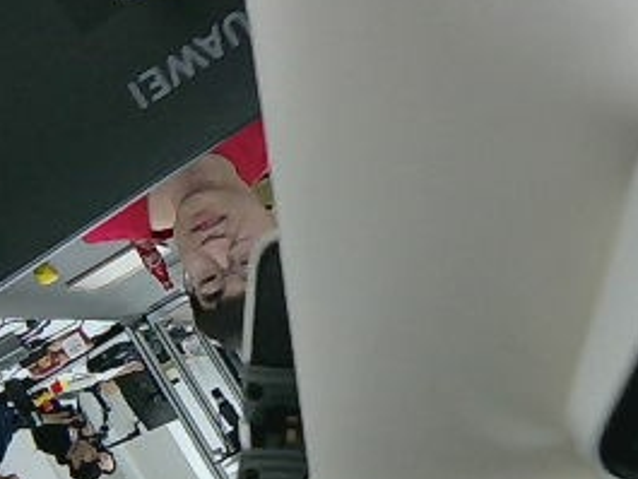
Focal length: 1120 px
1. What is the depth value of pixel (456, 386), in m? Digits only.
0.138
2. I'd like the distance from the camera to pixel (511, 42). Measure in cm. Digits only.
13.9
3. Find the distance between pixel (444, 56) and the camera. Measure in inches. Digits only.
5.5
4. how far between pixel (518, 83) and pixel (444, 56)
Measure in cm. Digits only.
1.0
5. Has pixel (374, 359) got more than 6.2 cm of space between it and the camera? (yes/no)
yes
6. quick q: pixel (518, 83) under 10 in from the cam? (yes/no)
yes
